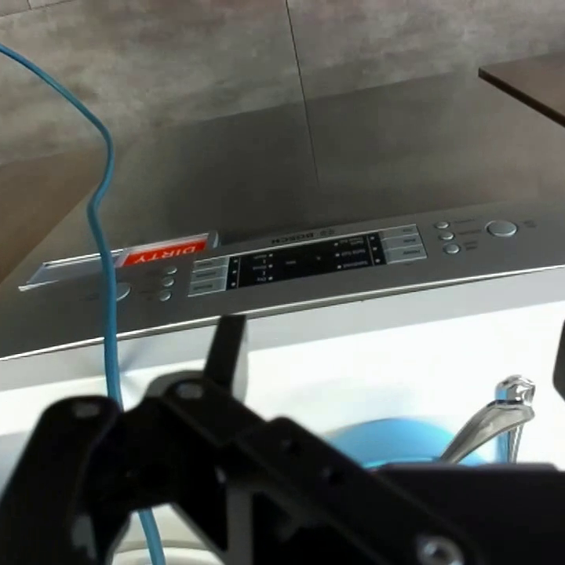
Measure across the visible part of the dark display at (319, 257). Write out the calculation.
Actual size ~ 12.0 cm
Endpoints: (227, 273), (382, 247)
Size in pixels = sqrt((382 - 227)**2 + (273 - 247)**2) = 157 px
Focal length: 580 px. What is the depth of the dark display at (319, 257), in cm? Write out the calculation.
Distance = focal length * actual size / size in pixels = 580 * 12.0 / 157 = 44.3 cm
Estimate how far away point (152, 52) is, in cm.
112.2
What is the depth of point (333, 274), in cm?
42.1
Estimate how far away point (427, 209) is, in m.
0.519
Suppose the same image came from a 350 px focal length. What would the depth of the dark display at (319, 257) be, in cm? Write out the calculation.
Distance = focal length * actual size / size in pixels = 350 * 12.0 / 157 = 26.8 cm
